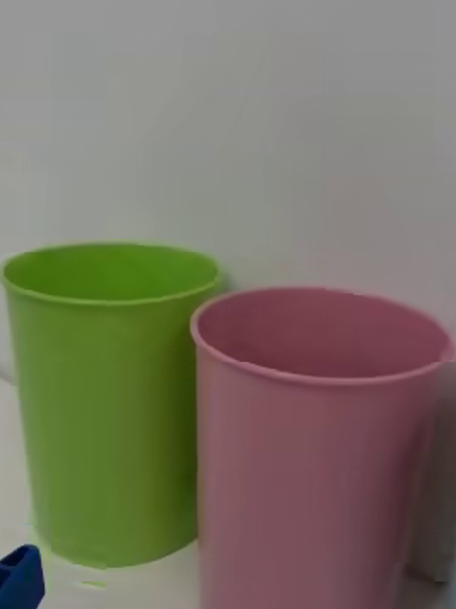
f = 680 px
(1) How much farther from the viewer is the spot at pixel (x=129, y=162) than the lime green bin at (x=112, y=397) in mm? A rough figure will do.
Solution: 133 mm
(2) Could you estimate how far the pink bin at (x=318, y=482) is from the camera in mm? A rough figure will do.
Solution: 369 mm
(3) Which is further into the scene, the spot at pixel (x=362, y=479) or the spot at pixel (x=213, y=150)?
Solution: the spot at pixel (x=213, y=150)
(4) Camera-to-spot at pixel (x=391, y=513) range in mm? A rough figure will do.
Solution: 394 mm
